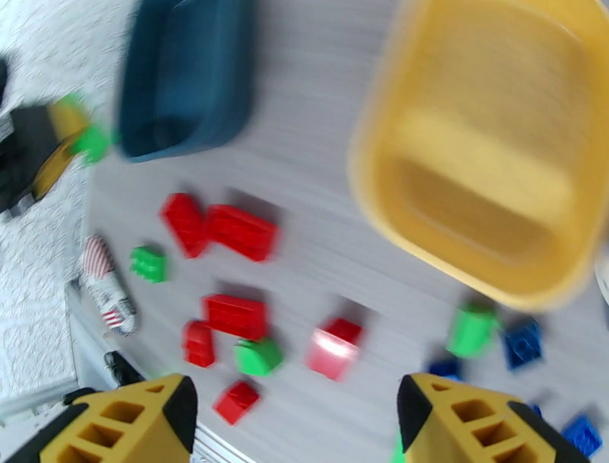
> Turned upside down, would this picture show the blue brick at [523, 340] on the gripper's left?
Yes
> As a diptych made by cutting this image in two, which panel shows the blue brick at [523, 340], left or right?
Right
